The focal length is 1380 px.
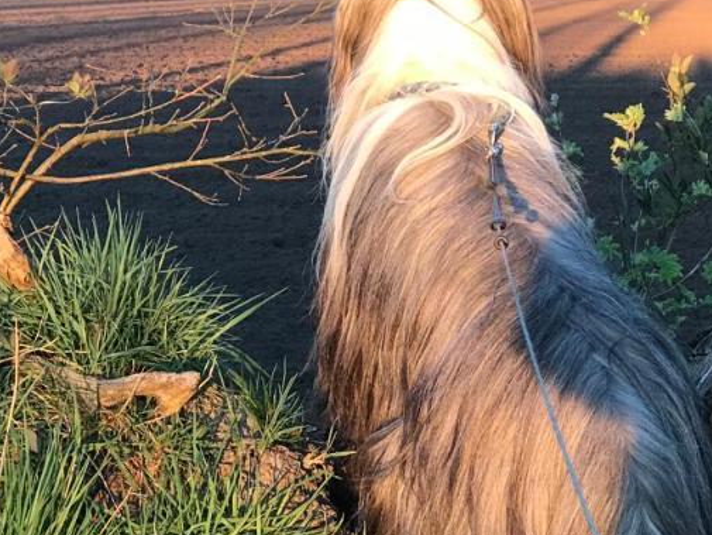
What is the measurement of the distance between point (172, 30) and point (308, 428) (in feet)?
89.6

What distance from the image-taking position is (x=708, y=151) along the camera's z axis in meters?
4.88

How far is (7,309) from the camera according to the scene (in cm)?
400

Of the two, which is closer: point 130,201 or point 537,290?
point 537,290

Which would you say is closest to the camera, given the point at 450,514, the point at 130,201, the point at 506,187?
the point at 450,514

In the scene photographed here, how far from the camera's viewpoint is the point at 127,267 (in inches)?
163

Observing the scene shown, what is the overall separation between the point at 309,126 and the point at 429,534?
1106 cm

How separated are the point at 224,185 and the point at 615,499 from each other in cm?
973

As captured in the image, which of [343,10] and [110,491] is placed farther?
[343,10]

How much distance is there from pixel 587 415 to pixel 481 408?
28 cm

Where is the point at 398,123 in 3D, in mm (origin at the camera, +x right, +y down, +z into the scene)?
(127, -424, 4118)

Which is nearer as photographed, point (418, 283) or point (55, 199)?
point (418, 283)

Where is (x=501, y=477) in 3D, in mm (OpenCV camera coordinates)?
(317, 458, 2980)

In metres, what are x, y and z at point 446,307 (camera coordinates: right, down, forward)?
(0.22, 0.10, 3.41)

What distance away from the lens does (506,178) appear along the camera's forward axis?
147 inches

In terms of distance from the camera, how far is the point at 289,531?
11.8ft

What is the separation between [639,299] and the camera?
3.60m

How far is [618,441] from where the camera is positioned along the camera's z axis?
2.84 meters

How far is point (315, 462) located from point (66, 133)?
1084 centimetres

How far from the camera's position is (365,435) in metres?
3.78

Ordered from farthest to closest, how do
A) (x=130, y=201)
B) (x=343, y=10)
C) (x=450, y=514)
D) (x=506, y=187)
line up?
(x=130, y=201)
(x=343, y=10)
(x=506, y=187)
(x=450, y=514)

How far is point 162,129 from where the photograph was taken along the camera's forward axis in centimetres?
452

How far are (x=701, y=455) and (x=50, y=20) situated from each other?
1314 inches
